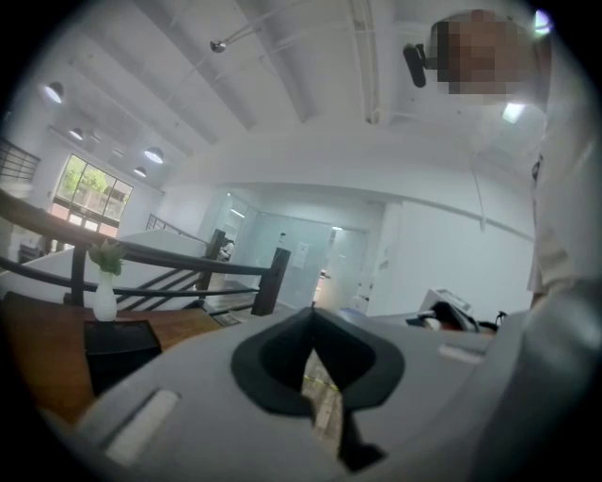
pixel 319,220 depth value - 3.80 m
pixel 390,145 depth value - 1.59 m
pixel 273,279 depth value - 1.62 m
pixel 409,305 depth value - 1.18 m
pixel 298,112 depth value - 1.99 m
